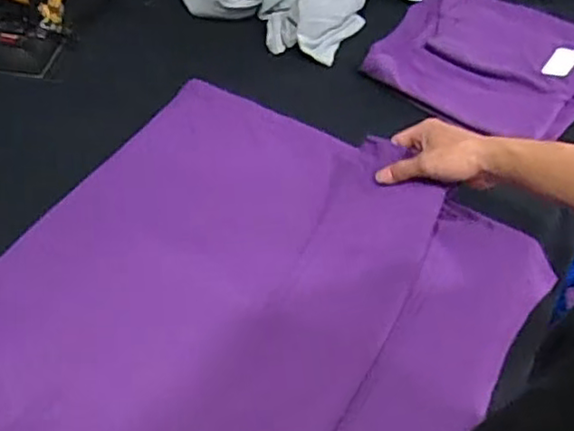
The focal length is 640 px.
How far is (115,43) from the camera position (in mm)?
936

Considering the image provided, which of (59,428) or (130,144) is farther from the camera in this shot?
(130,144)

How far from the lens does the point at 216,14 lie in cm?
97.2

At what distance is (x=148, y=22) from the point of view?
3.214 feet

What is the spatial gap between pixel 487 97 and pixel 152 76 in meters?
0.479

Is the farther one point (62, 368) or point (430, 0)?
point (430, 0)

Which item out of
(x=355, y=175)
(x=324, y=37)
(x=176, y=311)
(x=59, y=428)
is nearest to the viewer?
(x=59, y=428)

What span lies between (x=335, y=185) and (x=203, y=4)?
430 mm

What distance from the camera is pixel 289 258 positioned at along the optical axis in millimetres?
713

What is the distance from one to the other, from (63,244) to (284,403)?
296 millimetres

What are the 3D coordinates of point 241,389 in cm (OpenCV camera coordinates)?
(-4.6, 17.3, 64.4)

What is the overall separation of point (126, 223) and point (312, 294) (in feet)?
0.749

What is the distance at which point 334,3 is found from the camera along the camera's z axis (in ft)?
3.127

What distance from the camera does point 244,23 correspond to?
3.207 ft

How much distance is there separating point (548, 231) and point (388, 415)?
0.968ft

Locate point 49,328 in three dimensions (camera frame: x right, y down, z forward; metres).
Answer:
(-0.246, 0.116, 0.648)

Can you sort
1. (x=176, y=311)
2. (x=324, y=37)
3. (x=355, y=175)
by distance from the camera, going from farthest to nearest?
(x=324, y=37), (x=355, y=175), (x=176, y=311)

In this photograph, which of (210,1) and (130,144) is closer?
(130,144)

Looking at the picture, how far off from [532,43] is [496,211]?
31.1 cm

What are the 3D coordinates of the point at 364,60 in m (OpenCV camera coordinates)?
(0.108, -0.221, 0.922)

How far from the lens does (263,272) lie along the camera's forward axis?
706 mm

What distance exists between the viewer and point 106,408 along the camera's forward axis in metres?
0.615

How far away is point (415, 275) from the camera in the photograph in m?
0.717
